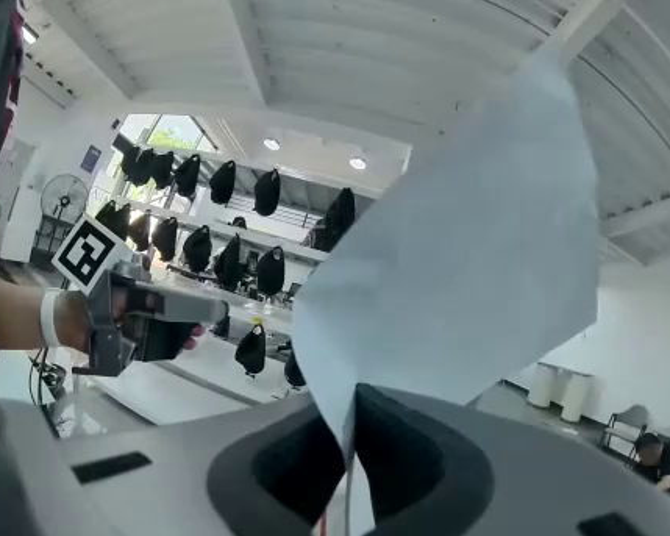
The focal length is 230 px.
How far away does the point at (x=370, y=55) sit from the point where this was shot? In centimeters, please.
130.9cm

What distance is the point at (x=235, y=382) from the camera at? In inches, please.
46.7in

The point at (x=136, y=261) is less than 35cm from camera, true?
Yes

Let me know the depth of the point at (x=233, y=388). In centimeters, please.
117.2cm

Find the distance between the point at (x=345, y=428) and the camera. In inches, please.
3.5in

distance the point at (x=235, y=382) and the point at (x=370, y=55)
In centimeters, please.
226.7cm

